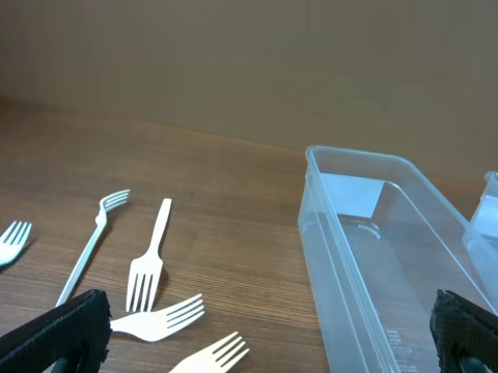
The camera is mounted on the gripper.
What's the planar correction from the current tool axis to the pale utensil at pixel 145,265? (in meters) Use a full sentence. To line the gripper up with the pale utensil at pixel 145,265 in its own frame, it should move 0.119 m left and 0.133 m down.
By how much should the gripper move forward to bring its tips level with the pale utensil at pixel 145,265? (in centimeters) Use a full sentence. Projected onto the approach axis, the distance from the fingertips to the pale utensil at pixel 145,265 comes to 18.0 cm.
